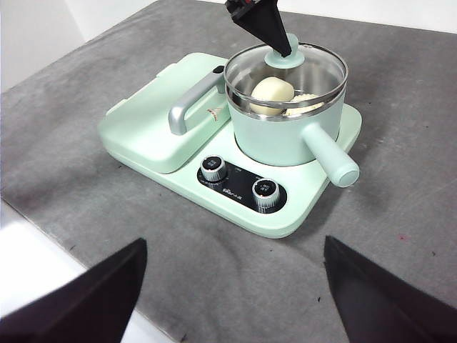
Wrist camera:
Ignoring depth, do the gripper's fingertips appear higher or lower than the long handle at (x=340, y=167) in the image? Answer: Lower.
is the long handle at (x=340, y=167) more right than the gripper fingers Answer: Yes.
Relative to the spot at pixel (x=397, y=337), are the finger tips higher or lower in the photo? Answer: Higher.
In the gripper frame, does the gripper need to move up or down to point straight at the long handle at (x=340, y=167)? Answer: Down.
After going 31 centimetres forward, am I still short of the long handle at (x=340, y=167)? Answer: No.
